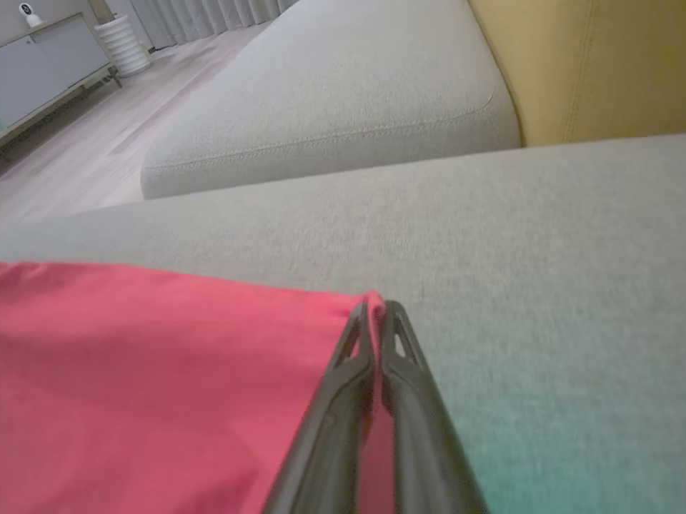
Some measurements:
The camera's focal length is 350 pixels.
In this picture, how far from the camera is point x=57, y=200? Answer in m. About 1.490 metres from the camera.
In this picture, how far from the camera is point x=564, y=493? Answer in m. About 0.101 metres from the camera.
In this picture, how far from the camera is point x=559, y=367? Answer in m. About 0.130 metres from the camera.
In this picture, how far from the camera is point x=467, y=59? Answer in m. About 0.501 metres from the camera.
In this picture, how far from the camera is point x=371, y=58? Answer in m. About 0.544 metres from the camera.
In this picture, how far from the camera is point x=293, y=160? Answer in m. About 0.477 metres from the camera.
